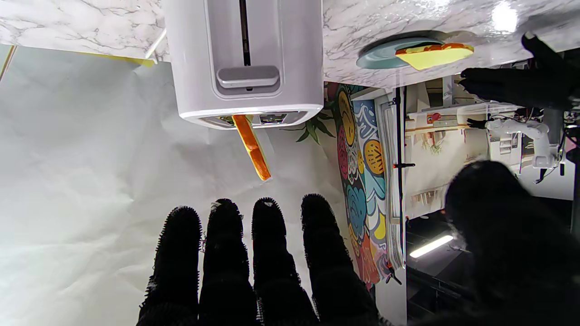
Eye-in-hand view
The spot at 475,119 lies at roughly 260.4cm from the camera.
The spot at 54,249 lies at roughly 63.3cm from the camera.
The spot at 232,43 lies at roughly 19.1cm from the camera.
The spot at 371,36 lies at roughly 48.5cm from the camera.
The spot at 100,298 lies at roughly 69.5cm from the camera.
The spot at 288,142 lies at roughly 104.8cm from the camera.
